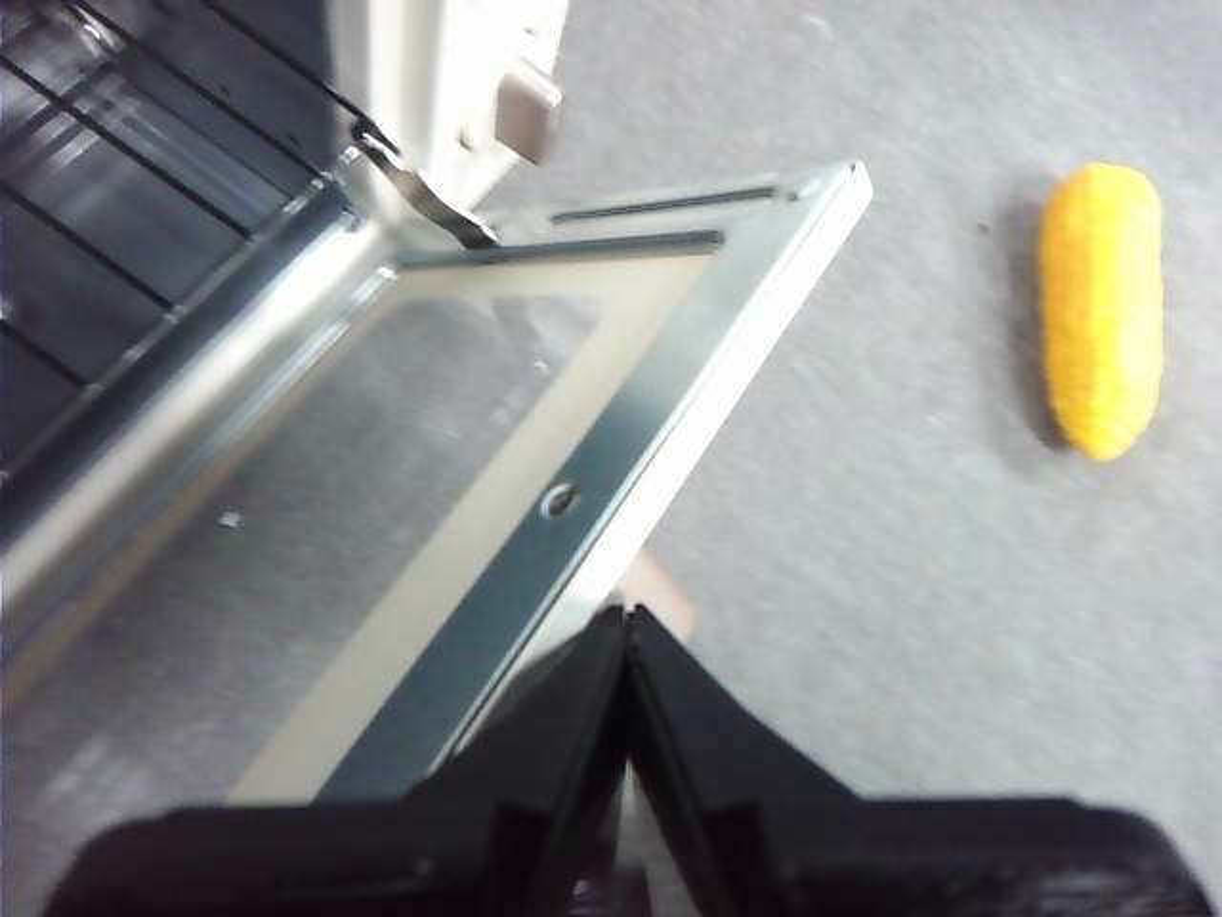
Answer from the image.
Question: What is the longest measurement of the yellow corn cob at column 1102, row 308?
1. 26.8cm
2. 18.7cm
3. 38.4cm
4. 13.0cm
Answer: 4

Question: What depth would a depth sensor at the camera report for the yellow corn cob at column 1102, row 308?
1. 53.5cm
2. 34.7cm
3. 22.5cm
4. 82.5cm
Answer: 2

